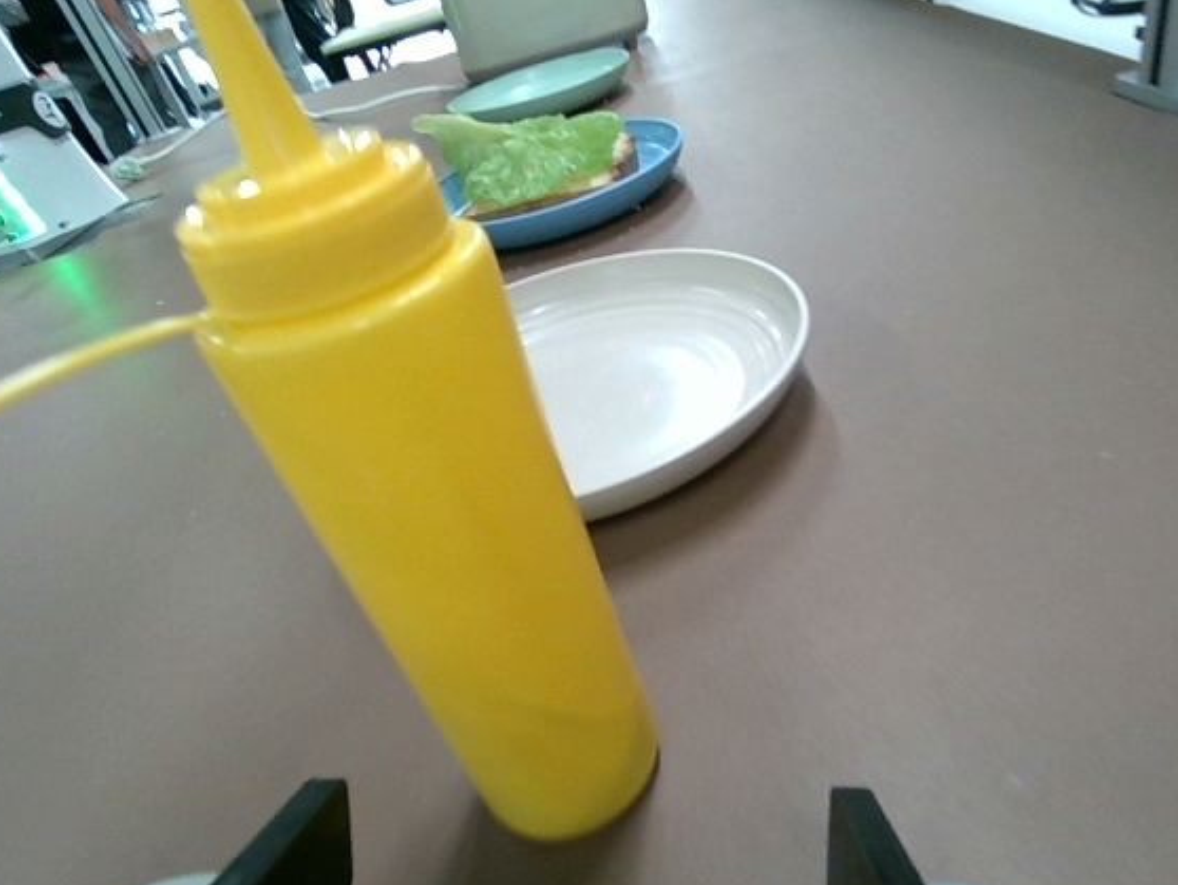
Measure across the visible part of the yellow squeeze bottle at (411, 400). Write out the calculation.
True size ≈ 4.3 cm
Edge pixels: (285, 480), (515, 335)
Size in the image = √((515 − 285)² + (480 − 335)²) = 272 px
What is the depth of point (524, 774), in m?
0.172
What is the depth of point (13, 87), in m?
0.783
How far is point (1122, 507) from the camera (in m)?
0.237
